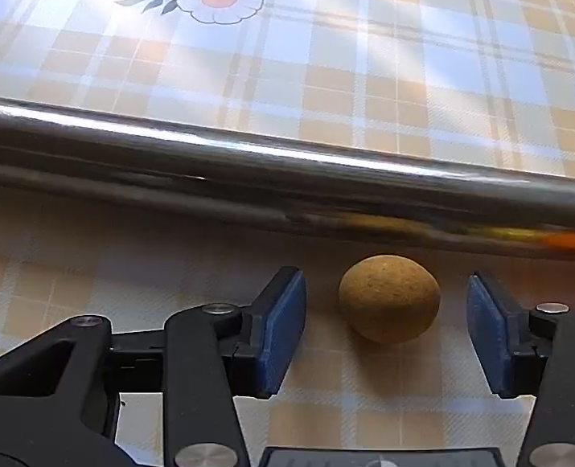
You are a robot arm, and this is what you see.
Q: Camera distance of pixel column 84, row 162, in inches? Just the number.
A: 6.9
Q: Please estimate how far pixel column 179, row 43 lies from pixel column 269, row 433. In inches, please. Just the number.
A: 6.1
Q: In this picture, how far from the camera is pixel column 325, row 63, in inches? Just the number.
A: 9.3
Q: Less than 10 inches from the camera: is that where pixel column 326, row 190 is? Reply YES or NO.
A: YES.
